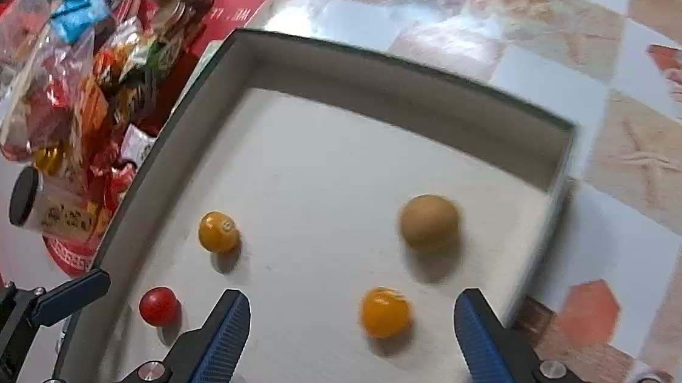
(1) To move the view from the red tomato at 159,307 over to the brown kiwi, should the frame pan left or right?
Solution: right
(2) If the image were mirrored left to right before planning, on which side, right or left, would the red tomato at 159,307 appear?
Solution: right
